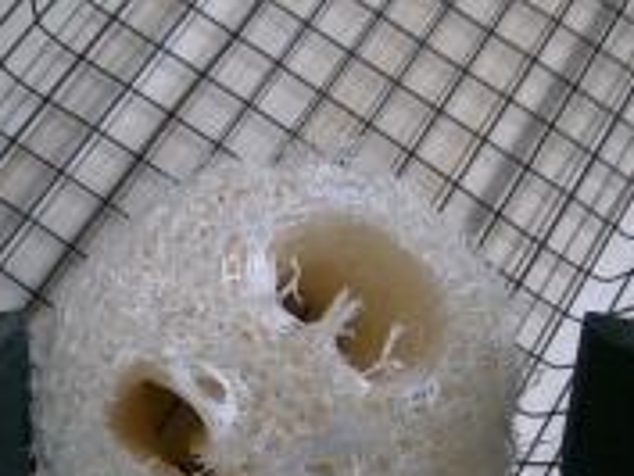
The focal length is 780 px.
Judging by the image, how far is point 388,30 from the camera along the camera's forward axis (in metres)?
0.20

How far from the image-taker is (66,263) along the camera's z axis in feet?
0.56

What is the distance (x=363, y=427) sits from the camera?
90mm

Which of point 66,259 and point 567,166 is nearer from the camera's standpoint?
point 66,259

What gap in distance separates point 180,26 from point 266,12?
2.2cm

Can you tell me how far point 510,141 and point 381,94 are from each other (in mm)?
35

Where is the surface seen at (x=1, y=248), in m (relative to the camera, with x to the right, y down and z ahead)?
(-0.070, 0.002, 0.167)

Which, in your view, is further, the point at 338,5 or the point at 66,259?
the point at 338,5

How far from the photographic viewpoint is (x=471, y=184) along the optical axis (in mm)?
198

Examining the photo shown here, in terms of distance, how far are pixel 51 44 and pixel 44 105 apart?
0.02 metres

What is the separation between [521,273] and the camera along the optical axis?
195 mm

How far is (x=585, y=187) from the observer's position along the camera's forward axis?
0.674 ft

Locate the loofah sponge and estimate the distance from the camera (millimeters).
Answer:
(281,402), 89 millimeters

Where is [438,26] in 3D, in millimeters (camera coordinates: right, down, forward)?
(30, -53, 208)

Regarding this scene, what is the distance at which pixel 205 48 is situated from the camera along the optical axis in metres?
0.19

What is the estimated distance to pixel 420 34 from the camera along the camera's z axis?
0.677 feet

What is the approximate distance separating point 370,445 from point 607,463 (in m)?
0.03
